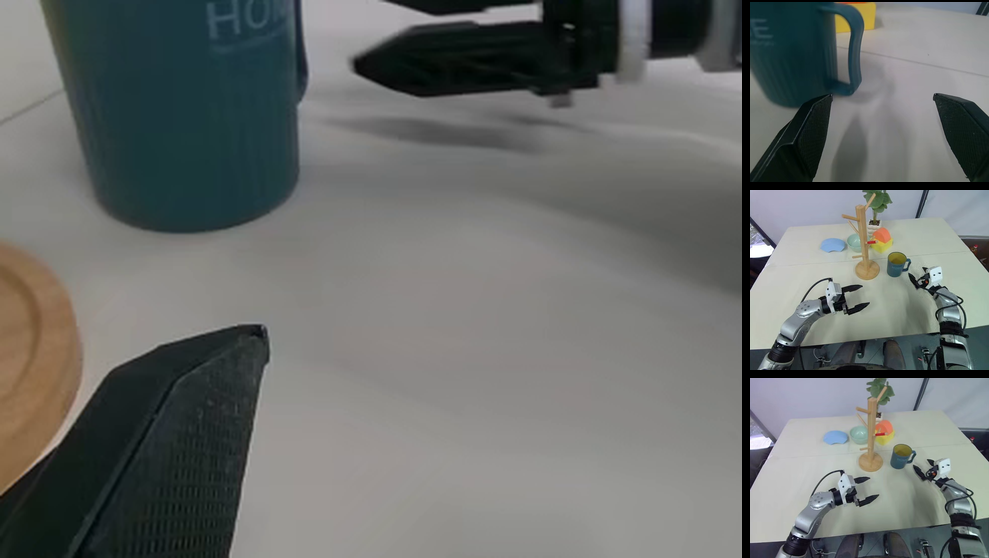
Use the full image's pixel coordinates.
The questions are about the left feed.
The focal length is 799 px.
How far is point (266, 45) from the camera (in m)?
0.26
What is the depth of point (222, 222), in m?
0.28
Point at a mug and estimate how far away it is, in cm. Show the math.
Pixel: (181, 53)
Endpoints: (66, 83), (301, 15)
Apparent size = √((301 - 66)² + (83 - 15)²) = 245 px
True size ≈ 7.9 cm
Depth = focal length × true size / apparent size = 799 × 7.9 / 245 = 25.8 cm
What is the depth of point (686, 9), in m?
0.31
